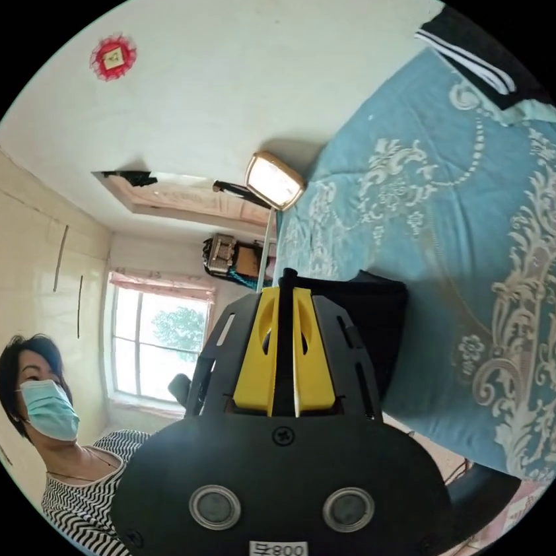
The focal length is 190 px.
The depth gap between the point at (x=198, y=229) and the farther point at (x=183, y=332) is eighty-four centimetres.
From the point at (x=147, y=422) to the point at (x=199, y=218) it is four hundred fifty centimetres.
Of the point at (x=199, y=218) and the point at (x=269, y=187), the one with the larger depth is the point at (x=199, y=218).
